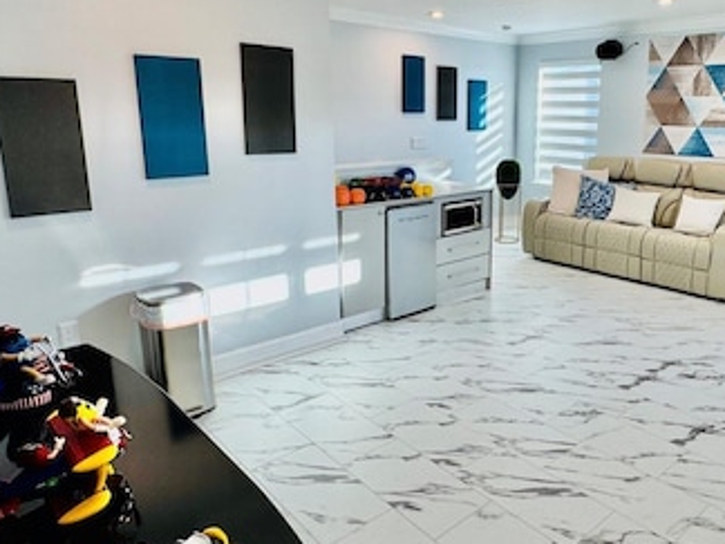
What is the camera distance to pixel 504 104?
692cm

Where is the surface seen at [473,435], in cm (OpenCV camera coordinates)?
(55, 76, 285)

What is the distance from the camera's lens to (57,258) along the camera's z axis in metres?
3.05

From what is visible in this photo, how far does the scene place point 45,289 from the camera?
3040 millimetres

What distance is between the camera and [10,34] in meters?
2.74

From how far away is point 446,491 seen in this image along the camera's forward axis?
246 cm

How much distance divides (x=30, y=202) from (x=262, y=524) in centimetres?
231

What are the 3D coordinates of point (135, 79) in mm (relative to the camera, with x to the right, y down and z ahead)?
(-1046, -937, 3069)

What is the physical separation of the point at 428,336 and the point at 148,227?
1.85 m

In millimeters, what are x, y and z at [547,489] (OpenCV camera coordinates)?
(764, 872, 2411)

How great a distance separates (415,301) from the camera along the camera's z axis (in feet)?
14.7

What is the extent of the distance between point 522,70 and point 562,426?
17.2 ft

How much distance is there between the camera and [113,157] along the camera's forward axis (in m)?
3.10

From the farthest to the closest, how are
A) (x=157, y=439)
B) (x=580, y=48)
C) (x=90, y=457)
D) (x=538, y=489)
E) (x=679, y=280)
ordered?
(x=580, y=48) > (x=679, y=280) > (x=538, y=489) > (x=157, y=439) > (x=90, y=457)

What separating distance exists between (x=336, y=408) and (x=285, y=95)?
176 centimetres

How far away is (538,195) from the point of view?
6998mm

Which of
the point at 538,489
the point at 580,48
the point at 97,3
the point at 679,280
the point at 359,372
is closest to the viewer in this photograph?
the point at 538,489

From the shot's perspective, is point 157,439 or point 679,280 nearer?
point 157,439

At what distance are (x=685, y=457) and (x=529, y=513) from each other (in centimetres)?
82

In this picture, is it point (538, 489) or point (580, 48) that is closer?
point (538, 489)

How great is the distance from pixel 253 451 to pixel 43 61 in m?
1.93

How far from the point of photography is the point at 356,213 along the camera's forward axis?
13.3 feet

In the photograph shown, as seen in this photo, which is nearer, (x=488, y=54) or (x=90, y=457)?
(x=90, y=457)
